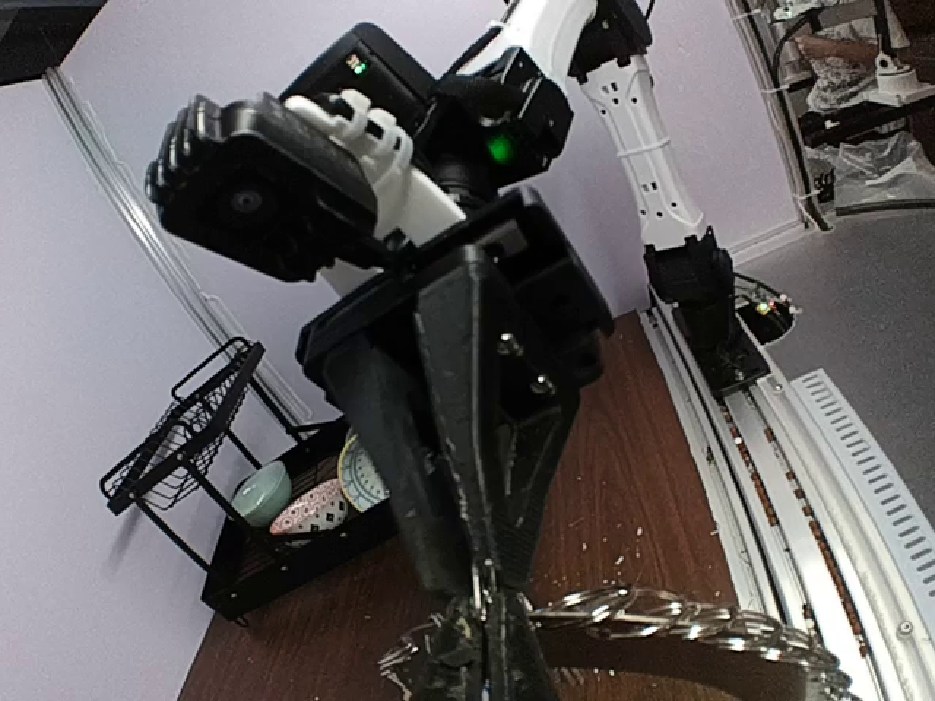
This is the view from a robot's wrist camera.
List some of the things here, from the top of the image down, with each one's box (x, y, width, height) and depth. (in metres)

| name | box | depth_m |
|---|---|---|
| black metal dish rack | [99, 337, 297, 282] | 0.633 |
| light green bowl | [231, 461, 61, 66] | 0.647 |
| pink patterned bowl | [270, 479, 78, 57] | 0.546 |

